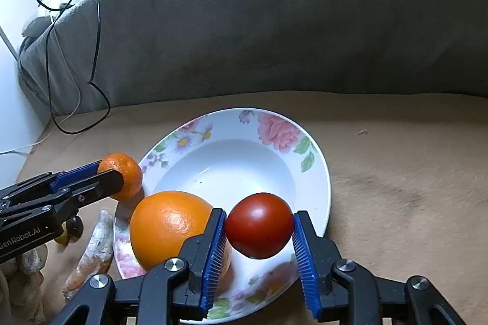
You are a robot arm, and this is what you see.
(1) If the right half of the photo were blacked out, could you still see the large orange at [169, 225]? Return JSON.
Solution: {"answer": "yes"}
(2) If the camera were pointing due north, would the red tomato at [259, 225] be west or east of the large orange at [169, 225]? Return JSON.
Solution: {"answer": "east"}
